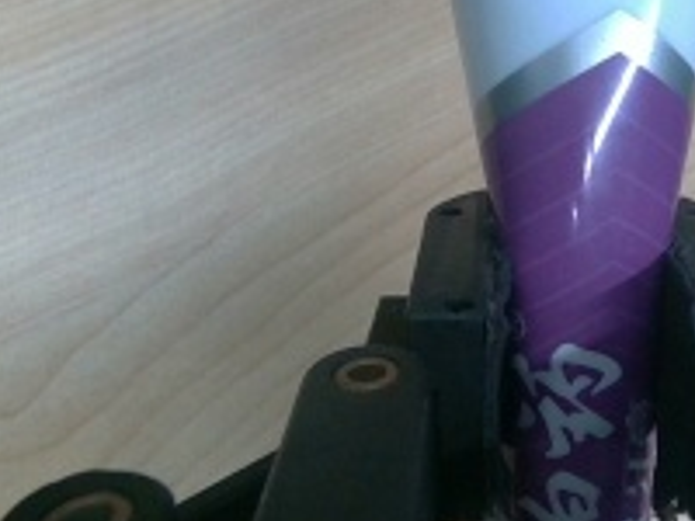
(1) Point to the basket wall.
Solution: I can't find the basket wall in this picture.
(2) At what distance from the camera does the spot at pixel x=213, y=324 appear? Round it.
Solution: 8 inches
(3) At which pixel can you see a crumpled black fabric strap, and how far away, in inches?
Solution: I don't see any crumpled black fabric strap in this image.
